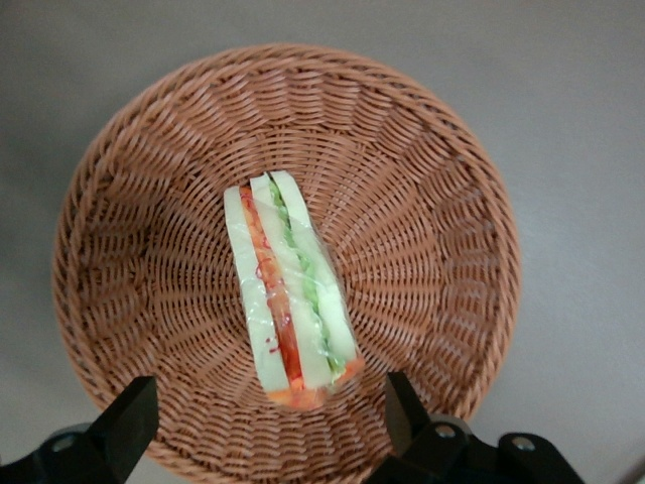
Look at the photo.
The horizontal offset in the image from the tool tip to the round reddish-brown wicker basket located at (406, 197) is 71 mm right.
